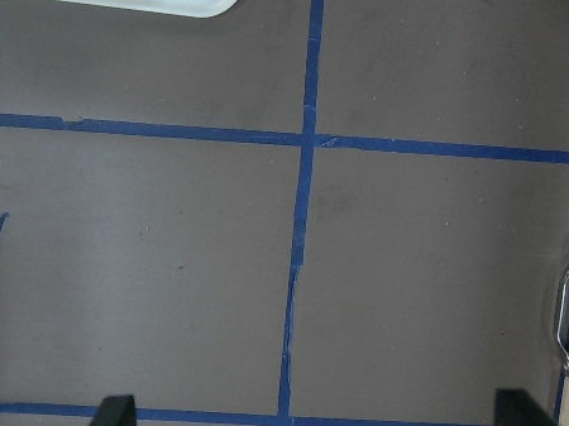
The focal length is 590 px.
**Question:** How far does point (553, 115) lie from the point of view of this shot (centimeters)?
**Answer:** 46.7 cm

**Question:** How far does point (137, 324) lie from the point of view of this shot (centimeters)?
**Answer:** 48.1 cm

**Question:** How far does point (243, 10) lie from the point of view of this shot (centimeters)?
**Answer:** 43.9 cm

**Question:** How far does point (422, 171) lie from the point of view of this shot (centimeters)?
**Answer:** 47.0 cm

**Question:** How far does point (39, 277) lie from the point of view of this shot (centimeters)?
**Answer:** 46.6 cm

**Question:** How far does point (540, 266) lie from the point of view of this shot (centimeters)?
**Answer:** 49.0 cm

